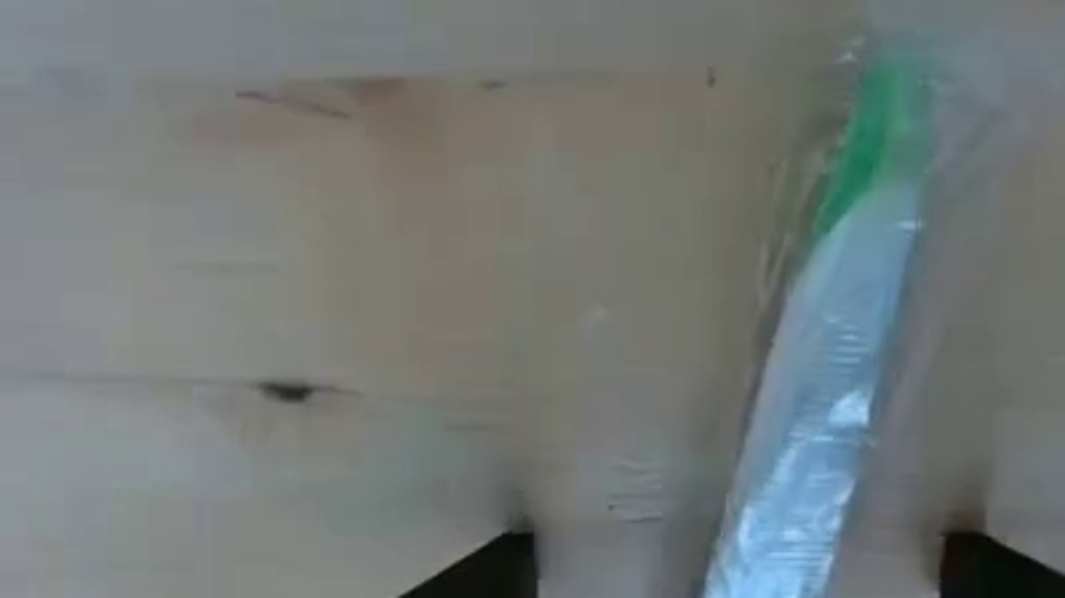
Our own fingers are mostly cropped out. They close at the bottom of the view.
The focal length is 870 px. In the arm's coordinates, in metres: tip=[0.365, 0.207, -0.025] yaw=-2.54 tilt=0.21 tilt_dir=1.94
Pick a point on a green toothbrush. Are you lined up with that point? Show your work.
Green toothbrush: pixel (794, 476)
Where the gripper would land: (747, 568)
Offset right in the image ~ 0.002 m
Offset up in the image ~ 0.026 m
Image right, in the arm's axes = (cos(yaw), sin(yaw)) = (cos(-2.54), sin(-2.54)) = (-0.824, -0.566)
Image up, in the arm's axes = (-sin(yaw), cos(yaw)) = (0.566, -0.824)
Move = offset right * image right + offset up * image up = 0.002 * (-0.824, -0.566) + 0.026 * (0.566, -0.824) = (0.013, -0.023) m
Goal = tip + move = (0.365, 0.207) + (0.013, -0.023) = (0.378, 0.184) m
Length of the move = sqrt(0.013**2 + (-0.023)**2) = 0.026 m
Lined up (within 0.02 m)? 0.026 >= 0.02, so no
